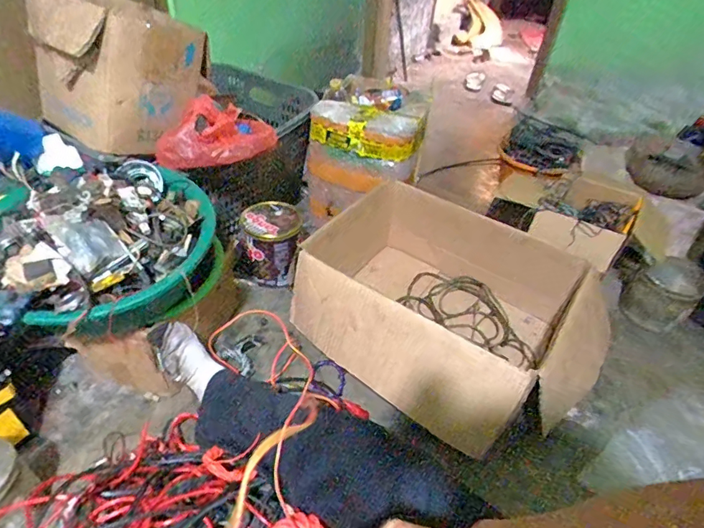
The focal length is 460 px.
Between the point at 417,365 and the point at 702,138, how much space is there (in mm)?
1174

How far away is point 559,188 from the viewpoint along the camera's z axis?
115.0 cm

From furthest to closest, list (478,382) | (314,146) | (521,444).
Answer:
(314,146) > (521,444) > (478,382)

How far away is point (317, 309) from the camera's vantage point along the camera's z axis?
866 millimetres

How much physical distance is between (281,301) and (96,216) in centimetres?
45.3

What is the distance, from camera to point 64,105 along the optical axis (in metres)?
0.910

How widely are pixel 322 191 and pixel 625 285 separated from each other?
76.1cm

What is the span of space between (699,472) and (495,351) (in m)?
0.400

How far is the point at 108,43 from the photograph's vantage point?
31.53 inches

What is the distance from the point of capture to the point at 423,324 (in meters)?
0.763

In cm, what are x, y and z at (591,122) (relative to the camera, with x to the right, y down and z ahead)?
(99.5, -58.8, 188.9)

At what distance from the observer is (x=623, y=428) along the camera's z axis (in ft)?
2.864

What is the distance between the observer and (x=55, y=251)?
613 mm

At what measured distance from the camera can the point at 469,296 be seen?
3.554 ft

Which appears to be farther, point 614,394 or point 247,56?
point 247,56

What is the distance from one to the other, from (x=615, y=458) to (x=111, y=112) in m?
1.141

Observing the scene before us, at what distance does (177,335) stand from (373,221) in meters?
0.566

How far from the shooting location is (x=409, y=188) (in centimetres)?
107.9

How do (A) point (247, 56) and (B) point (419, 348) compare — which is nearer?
(B) point (419, 348)

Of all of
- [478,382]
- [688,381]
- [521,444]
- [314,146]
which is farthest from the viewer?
[314,146]

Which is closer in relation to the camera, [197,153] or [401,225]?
[197,153]

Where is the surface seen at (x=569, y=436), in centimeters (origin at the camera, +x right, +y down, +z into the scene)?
(40.7, 32.3, 85.3)

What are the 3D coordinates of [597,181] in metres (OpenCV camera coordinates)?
(0.625, -0.210, 1.160)
